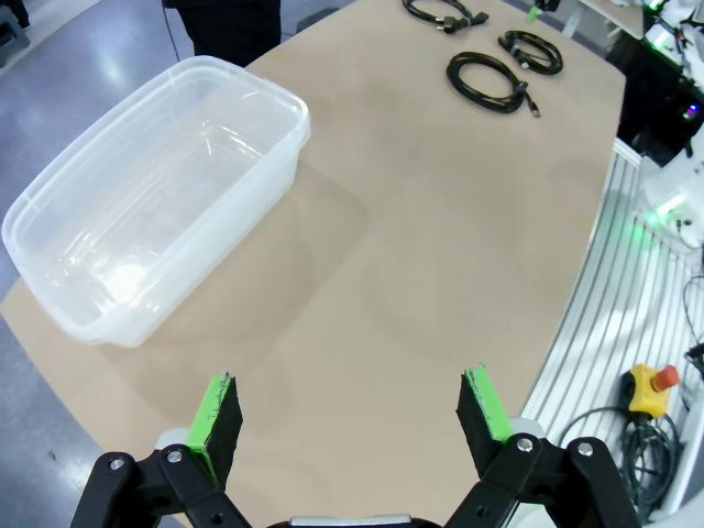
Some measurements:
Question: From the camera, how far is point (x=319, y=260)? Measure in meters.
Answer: 0.45 m

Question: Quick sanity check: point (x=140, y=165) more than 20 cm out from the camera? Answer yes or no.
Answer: yes

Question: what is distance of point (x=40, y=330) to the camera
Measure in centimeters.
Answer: 38 cm

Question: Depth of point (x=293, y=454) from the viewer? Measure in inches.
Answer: 14 in

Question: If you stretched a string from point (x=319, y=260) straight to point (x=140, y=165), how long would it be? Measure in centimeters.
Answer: 27 cm

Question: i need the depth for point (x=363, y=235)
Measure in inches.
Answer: 19 in

